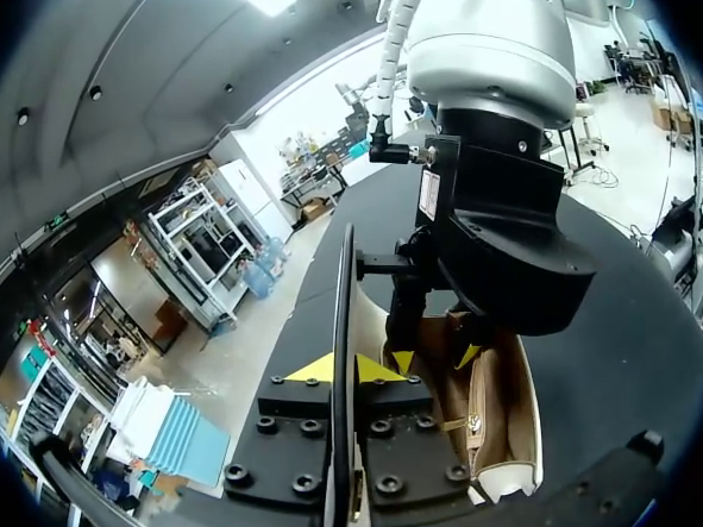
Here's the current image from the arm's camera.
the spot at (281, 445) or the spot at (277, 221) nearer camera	the spot at (281, 445)
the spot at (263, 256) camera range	3.27 meters
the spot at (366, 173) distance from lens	1.49 meters
